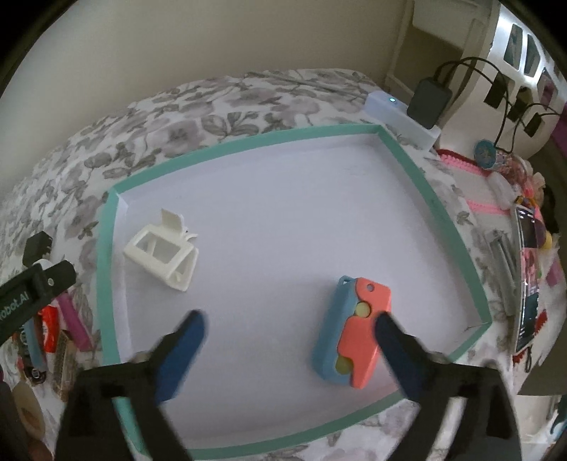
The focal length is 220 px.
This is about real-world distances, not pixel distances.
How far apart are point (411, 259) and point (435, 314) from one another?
0.053m

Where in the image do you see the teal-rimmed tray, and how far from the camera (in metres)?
(106, 270), 0.132 metres

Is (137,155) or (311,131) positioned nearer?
(311,131)

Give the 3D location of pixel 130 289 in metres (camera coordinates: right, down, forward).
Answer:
(-0.132, 0.033, 0.147)

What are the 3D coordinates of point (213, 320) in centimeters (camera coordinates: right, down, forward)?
(-5.2, 5.0, 14.2)

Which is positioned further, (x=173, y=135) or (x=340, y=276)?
(x=173, y=135)

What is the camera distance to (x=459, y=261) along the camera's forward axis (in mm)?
150

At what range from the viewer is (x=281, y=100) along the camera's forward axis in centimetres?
25.8

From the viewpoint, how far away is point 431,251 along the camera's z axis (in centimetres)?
16.9

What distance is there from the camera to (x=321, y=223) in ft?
0.575

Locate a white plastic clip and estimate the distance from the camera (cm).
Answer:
(161, 252), 14.7 cm

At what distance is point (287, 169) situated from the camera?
197mm

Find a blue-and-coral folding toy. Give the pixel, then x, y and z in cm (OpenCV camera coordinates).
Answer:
[348, 340], at (3.7, 5.5, 12.0)

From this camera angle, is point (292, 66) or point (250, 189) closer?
point (250, 189)

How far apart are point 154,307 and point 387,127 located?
13.40 inches

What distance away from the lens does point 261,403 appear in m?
0.120

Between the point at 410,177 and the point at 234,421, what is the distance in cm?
25.9

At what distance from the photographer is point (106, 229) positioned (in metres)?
0.142

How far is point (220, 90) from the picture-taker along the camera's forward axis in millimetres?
274

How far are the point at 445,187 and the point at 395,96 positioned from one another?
0.334 m
